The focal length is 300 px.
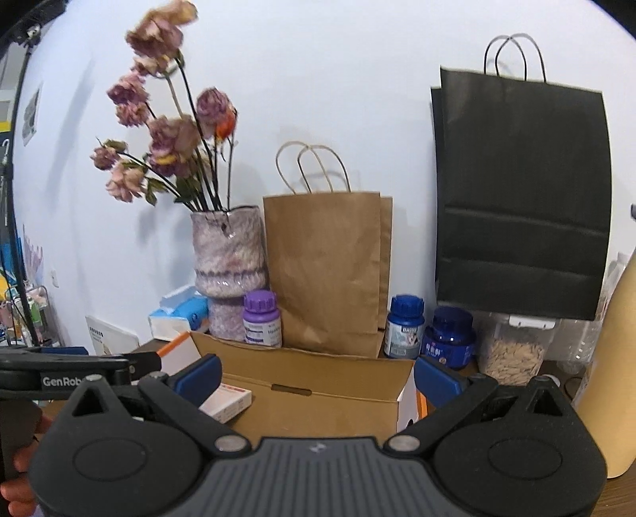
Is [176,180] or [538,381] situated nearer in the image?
[538,381]

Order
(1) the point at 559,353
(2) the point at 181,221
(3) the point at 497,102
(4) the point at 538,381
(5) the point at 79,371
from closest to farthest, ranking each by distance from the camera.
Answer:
(4) the point at 538,381 → (5) the point at 79,371 → (3) the point at 497,102 → (1) the point at 559,353 → (2) the point at 181,221

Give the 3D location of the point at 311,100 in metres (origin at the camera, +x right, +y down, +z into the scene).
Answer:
(-0.014, -0.327, 0.445)

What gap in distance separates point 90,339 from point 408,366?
1.315 m

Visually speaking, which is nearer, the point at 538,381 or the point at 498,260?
the point at 538,381

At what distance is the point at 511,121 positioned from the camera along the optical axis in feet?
0.892

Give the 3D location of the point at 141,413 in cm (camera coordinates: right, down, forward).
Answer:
(-5.4, 3.9, 7.2)

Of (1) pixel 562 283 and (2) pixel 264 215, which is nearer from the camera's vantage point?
(1) pixel 562 283

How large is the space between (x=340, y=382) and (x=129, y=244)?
719mm

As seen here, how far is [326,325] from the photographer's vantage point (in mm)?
468

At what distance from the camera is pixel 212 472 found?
4.4 cm

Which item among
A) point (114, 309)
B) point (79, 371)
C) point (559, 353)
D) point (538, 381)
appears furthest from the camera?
point (114, 309)

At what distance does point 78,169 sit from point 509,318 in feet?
4.276

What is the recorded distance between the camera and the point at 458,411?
6.7 centimetres

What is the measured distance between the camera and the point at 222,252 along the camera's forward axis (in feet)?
1.498

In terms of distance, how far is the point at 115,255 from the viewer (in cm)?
76.5

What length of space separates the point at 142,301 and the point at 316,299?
60.1cm

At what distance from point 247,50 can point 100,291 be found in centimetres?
91.5

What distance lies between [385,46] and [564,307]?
19.33 inches

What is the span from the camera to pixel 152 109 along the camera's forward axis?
1.838 ft

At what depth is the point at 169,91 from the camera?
53.0 cm

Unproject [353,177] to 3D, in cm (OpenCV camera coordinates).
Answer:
(5.8, -18.3, 46.6)

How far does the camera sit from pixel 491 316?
36.5 cm
